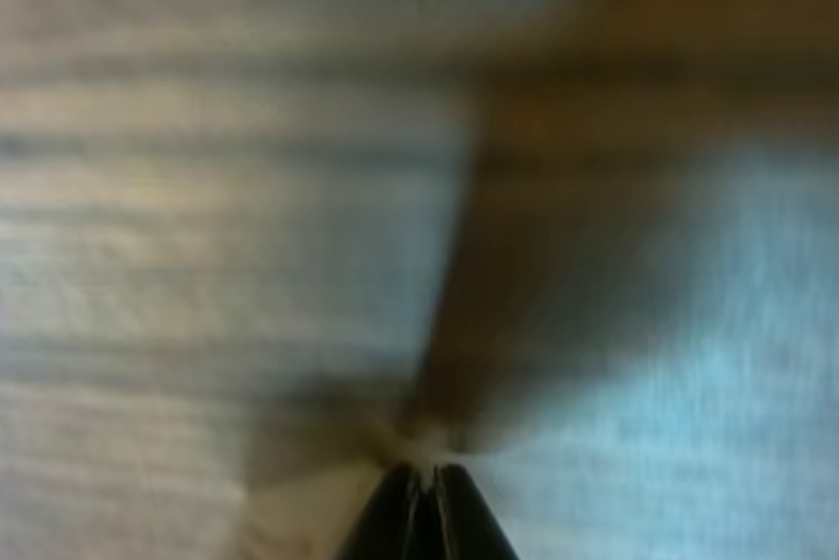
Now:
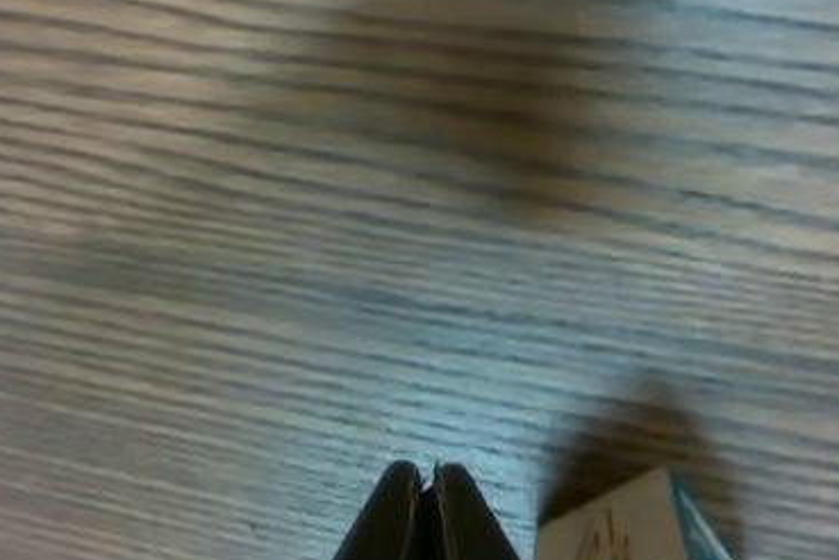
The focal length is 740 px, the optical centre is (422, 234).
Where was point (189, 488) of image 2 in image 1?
out of view
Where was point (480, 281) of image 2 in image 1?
out of view
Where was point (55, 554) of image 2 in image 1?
out of view
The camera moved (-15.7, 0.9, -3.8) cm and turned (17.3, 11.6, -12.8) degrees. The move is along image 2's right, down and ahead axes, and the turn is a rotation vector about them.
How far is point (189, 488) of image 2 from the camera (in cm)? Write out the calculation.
Same point in image 1: out of view, so can't triangulate
Depth by eye ~ 16.1 cm
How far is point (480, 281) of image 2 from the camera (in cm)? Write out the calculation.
Same point in image 1: out of view, so can't triangulate
Depth by eye ~ 13.7 cm
